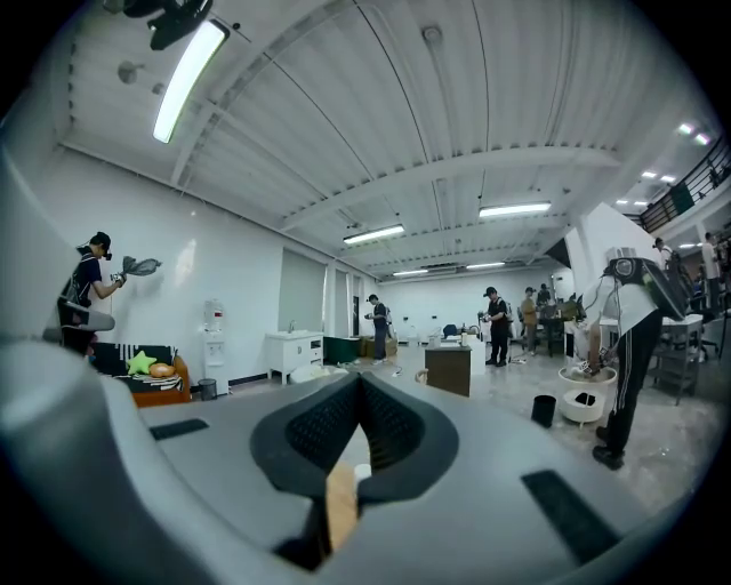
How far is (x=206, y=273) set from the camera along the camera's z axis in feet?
6.183

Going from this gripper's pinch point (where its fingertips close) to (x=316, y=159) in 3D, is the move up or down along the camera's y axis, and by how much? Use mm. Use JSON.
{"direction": "up", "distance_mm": 1531}

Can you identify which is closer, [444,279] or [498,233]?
[498,233]

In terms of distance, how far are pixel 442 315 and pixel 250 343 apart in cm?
488.9

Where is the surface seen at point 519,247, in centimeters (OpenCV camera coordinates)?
(406.2, -105.6, 347.9)

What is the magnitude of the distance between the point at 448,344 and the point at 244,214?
3.395 m

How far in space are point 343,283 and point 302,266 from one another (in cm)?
155.4

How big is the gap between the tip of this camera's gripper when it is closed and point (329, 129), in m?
2.017

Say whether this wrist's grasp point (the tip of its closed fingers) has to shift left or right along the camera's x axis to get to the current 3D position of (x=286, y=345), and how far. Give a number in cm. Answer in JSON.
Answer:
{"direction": "left", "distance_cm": 120.6}

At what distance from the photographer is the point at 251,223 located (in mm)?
2556

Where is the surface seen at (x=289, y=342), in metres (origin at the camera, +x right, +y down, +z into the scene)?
(-1.175, 0.871, 2.556)

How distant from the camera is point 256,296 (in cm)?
257.9

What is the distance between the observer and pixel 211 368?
1614 mm

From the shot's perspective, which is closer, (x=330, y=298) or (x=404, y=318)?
(x=330, y=298)

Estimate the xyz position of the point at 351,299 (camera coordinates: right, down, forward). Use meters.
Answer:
(-0.345, 0.353, 5.010)

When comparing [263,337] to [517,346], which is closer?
[263,337]

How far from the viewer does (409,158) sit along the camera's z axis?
5.455 ft

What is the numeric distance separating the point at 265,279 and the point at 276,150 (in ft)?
6.700

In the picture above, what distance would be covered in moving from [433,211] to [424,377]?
2655mm

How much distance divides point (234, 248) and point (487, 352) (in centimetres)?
594.1

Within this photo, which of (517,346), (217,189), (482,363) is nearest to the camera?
(217,189)

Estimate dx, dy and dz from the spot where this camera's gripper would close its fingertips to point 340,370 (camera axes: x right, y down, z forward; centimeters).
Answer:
(-33.3, 123.2, 238.3)

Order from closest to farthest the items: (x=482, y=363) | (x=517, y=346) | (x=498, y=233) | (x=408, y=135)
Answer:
(x=408, y=135) → (x=482, y=363) → (x=498, y=233) → (x=517, y=346)

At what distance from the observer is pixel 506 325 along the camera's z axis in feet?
8.907

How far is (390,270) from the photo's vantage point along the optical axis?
4.954 metres

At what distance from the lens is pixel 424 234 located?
11.479 ft

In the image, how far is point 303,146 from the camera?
146.5cm
